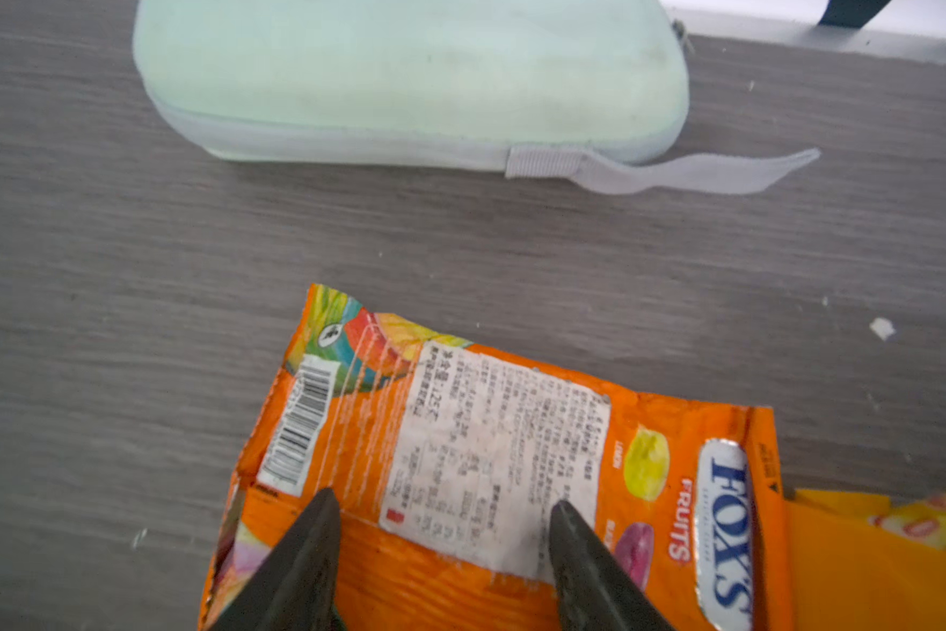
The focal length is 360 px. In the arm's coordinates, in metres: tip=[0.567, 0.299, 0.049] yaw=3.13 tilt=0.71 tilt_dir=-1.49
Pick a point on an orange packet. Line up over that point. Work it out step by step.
Orange packet: at (491, 432)
Spot straight below the gripper: (450, 516)
Offset right in the picture ≈ 0.011 m
Offset up in the picture ≈ 0.020 m
Picture right, in the arm's axes = (cos(yaw), sin(yaw)) = (cos(3.13), sin(3.13)) = (-1.000, 0.012)
Picture up, in the arm's axes = (-sin(yaw), cos(yaw)) = (-0.012, -1.000)
Move = offset right × picture right + offset up × picture up = 0.011 × (-1.000, 0.012) + 0.020 × (-0.012, -1.000) = (-0.011, -0.020) m
Target = tip + move = (0.567, 0.299) + (-0.011, -0.020) = (0.556, 0.279) m
Distance to move = √((-0.011)² + (-0.020)²) = 0.023 m
Already lined up (within 0.02 m)? 0.023 ≥ 0.02, so no
